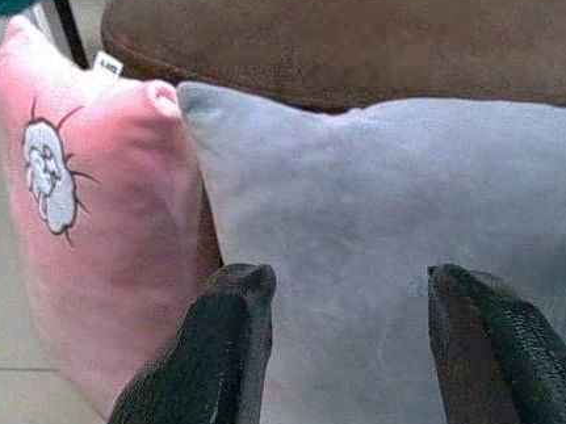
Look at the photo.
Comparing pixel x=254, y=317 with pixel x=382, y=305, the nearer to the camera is pixel x=254, y=317.
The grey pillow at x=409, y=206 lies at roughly 25.5cm from the camera.
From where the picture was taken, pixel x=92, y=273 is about 41.3cm away.
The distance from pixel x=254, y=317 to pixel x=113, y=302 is 37.6cm.
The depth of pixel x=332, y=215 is 26.5cm.
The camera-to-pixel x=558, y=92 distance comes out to 32.8cm.
